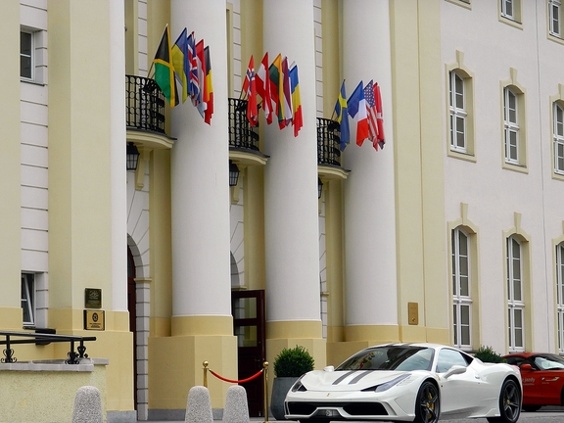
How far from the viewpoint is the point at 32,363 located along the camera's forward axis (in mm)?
19101

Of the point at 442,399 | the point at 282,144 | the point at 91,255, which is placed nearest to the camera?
the point at 442,399

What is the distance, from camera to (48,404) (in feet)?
62.7

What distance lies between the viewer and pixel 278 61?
92.9ft

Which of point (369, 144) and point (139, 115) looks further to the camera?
point (369, 144)

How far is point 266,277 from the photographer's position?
96.3ft

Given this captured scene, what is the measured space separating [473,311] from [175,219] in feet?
40.4

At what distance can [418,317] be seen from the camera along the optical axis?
32.5 metres

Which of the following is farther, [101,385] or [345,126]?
[345,126]

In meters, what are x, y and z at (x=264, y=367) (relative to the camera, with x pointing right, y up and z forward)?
(-0.28, -2.51, 20.58)

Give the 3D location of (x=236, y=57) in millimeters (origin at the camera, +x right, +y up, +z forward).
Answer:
(-1041, 3527, 29304)

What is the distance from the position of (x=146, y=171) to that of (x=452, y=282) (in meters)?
11.4

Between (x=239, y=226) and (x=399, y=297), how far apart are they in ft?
16.5

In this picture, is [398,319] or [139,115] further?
[398,319]

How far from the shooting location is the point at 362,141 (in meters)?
30.8

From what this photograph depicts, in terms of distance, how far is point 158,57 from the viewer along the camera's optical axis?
84.1ft

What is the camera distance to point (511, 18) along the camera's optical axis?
128ft

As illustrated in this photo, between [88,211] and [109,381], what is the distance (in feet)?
10.3

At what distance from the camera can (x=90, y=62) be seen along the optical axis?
24.0 metres

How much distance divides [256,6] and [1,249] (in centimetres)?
1033

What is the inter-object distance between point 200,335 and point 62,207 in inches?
175

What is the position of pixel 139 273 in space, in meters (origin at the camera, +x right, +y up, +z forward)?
(-2.98, -1.30, 26.85)

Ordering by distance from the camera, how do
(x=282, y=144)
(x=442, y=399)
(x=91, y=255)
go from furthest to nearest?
(x=282, y=144), (x=91, y=255), (x=442, y=399)
